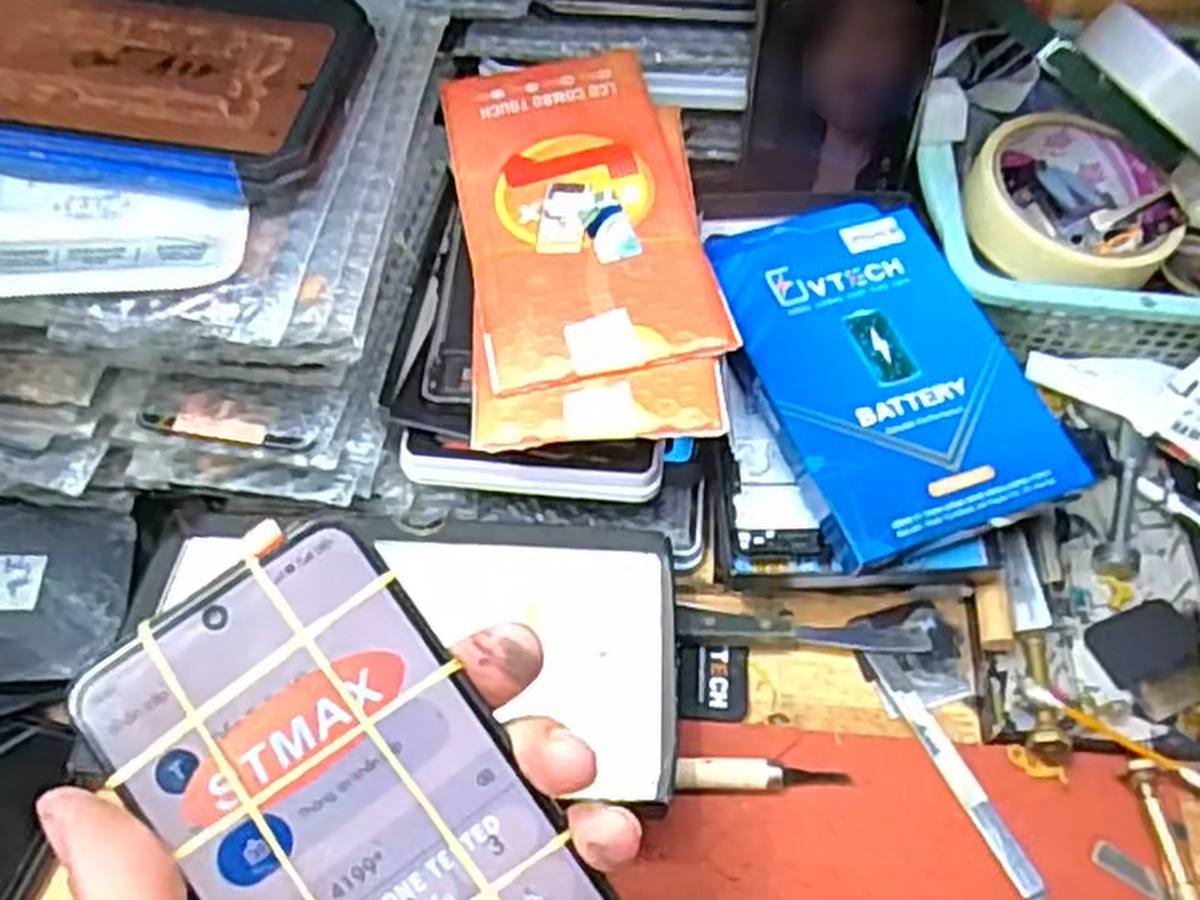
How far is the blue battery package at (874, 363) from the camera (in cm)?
40.8
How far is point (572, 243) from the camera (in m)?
0.402
